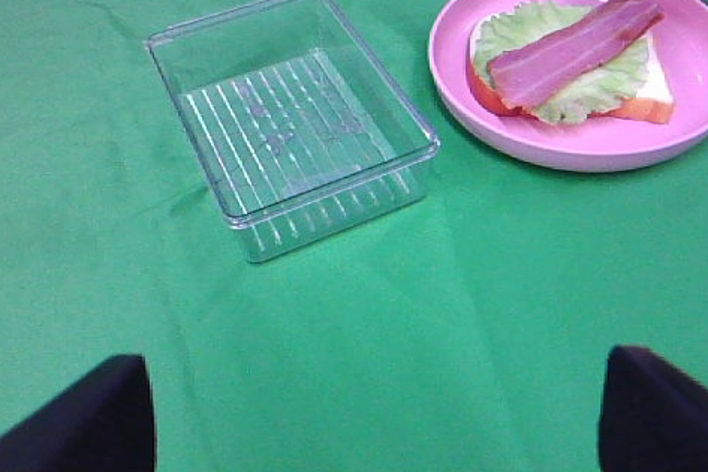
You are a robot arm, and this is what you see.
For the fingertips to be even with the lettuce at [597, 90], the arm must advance 38.4 cm.
